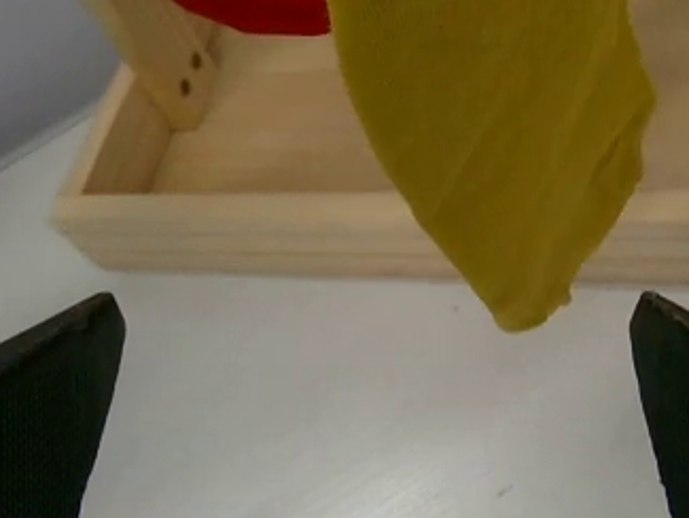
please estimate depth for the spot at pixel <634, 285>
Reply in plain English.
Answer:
Roughly 35.4 centimetres.
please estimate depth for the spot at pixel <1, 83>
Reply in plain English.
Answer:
Roughly 58.2 centimetres.
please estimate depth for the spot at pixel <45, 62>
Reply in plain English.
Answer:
Roughly 58.4 centimetres.
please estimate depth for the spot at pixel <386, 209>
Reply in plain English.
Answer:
Roughly 35.9 centimetres.
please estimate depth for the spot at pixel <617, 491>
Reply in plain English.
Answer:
Roughly 31.5 centimetres.
